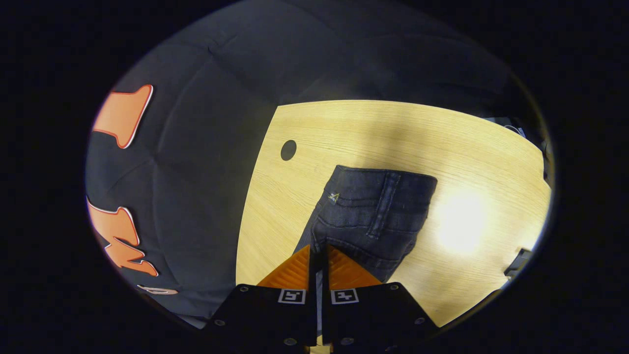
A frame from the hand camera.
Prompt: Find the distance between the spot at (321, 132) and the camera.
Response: The camera is 12.1 inches from the spot at (321, 132).

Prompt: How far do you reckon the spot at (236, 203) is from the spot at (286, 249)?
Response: Roughly 9.2 inches in a straight line.

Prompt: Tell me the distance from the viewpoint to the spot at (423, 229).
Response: 6.6 inches.

